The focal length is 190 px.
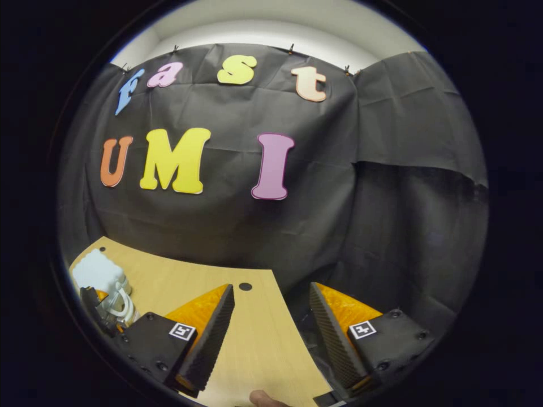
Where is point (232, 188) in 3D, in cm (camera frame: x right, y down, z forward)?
(-16.1, -7.5, 77.0)

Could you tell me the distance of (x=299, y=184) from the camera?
34.09 inches

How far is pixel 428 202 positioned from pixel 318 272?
720 millimetres

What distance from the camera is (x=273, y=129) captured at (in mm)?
785

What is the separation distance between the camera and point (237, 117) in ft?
2.42

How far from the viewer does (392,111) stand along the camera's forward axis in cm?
66.4

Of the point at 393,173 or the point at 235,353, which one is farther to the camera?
the point at 393,173

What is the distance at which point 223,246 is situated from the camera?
0.80 metres

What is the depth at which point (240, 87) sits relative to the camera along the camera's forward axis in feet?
2.36

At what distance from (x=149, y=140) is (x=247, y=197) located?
0.56 m

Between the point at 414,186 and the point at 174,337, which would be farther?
the point at 414,186

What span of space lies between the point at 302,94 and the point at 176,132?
0.65 m

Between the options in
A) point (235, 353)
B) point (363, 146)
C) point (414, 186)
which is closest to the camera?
point (235, 353)

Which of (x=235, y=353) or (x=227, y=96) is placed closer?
(x=235, y=353)

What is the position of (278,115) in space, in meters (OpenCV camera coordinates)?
(0.035, -0.473, 0.784)

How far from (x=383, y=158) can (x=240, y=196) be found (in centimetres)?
70.0

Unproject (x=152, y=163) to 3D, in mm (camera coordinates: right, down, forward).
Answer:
(-519, -214, 683)

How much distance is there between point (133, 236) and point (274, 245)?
2.306 ft

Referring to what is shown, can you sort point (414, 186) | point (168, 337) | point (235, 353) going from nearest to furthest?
point (168, 337) → point (235, 353) → point (414, 186)

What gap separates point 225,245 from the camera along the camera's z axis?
79.7 centimetres

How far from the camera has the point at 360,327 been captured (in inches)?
2.60

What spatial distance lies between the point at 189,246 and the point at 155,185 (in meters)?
0.35

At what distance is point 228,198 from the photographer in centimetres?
77.1
